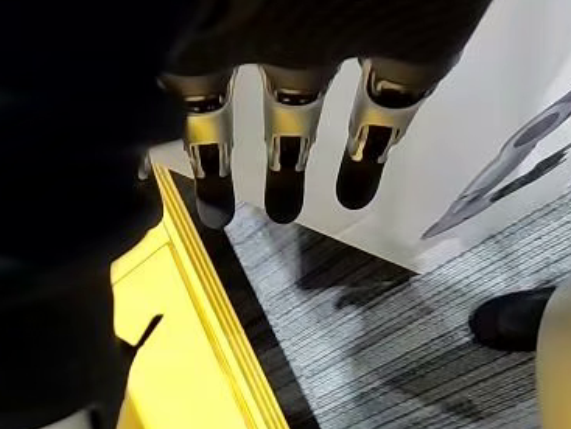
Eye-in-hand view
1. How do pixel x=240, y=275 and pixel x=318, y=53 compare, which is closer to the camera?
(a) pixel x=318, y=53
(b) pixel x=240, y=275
a
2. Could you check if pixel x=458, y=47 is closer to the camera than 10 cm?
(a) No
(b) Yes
b
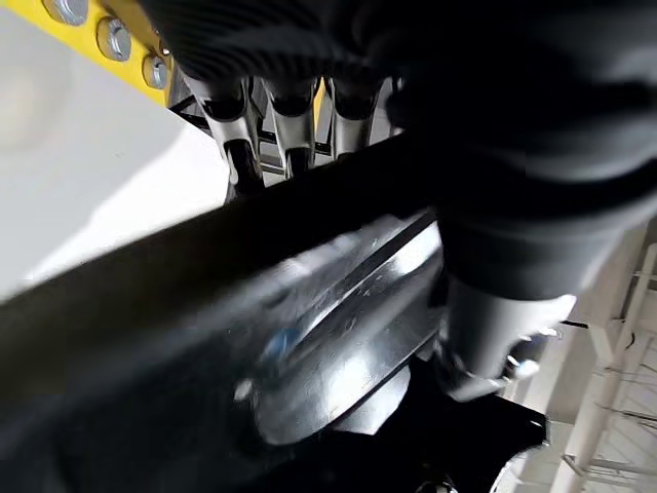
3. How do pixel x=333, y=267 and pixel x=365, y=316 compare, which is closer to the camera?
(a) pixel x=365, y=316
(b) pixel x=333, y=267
b
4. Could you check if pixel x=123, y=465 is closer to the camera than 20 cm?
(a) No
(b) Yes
b
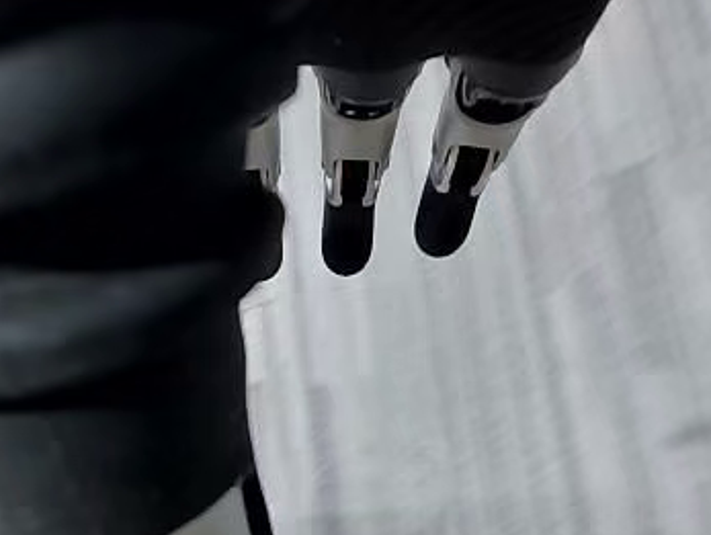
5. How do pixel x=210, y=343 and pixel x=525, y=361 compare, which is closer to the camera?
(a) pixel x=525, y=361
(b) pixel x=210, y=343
b
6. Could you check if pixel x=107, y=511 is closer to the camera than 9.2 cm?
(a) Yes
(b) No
a
